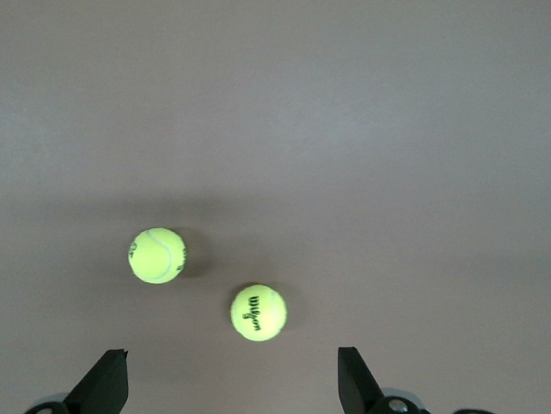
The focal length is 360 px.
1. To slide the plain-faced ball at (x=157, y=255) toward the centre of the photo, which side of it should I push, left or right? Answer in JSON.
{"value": "left"}
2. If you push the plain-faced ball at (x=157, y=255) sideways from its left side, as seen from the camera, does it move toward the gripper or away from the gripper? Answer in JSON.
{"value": "toward the gripper"}
